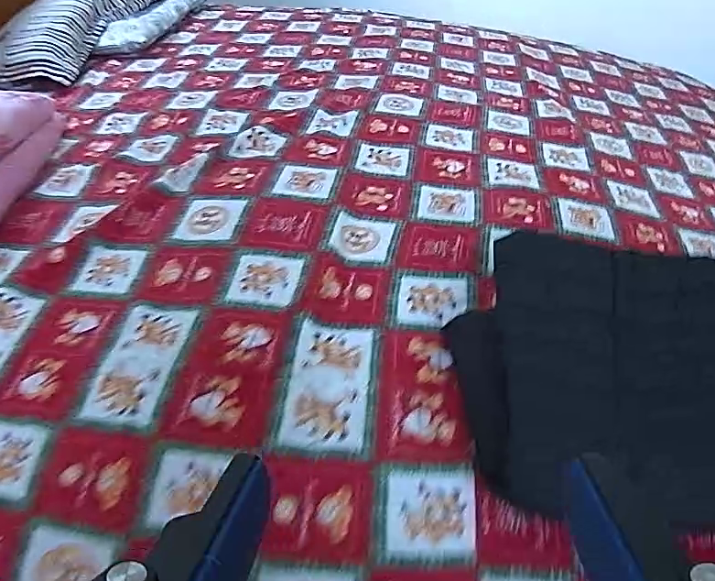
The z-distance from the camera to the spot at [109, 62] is 109 cm.
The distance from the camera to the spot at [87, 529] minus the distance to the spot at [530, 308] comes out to -16 cm.
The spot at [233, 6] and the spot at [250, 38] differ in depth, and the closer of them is the spot at [250, 38].
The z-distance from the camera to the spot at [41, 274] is 59 cm.
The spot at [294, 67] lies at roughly 106 cm from the camera.
